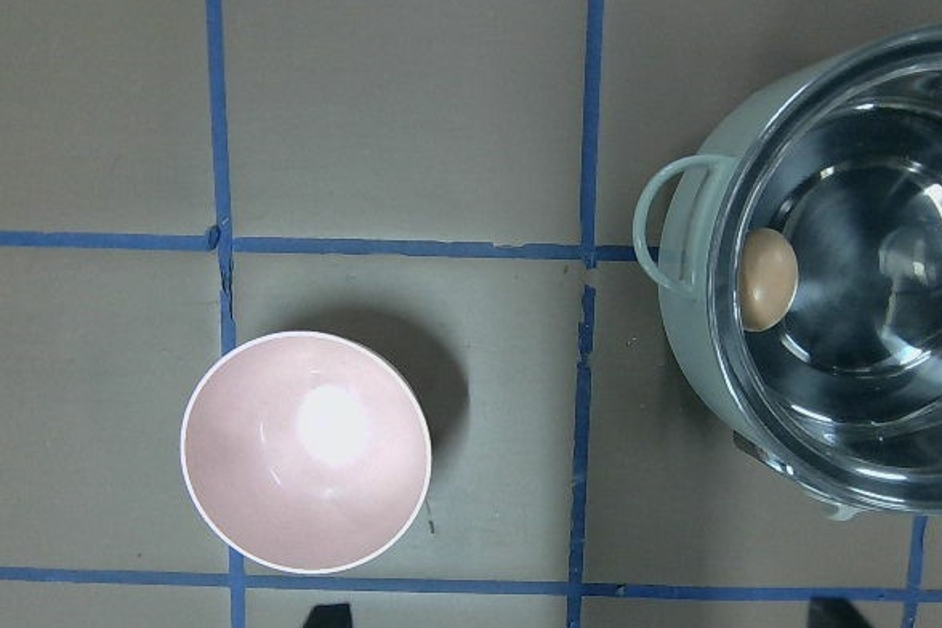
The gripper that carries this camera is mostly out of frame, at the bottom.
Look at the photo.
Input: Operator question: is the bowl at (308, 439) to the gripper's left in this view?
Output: yes
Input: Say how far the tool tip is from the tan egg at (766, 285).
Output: About 29.9 centimeters from the tan egg at (766, 285).
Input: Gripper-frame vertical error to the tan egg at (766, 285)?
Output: Move the gripper 6.6 centimeters up.
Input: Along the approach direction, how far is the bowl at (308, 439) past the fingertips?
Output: Roughly 34.0 centimeters ahead of the tips.
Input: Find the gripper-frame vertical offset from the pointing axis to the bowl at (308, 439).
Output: Shift 4.0 centimeters down.
